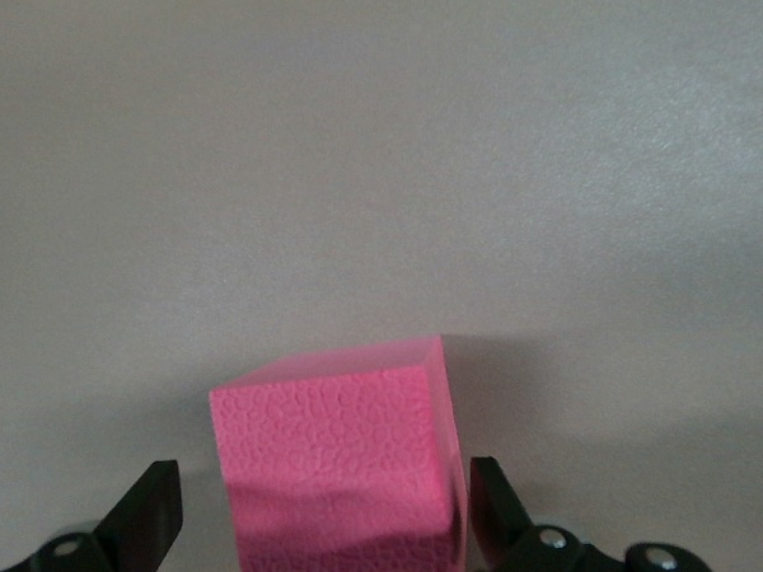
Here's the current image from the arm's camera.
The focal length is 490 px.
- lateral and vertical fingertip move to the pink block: 1 cm right, then 2 cm up.
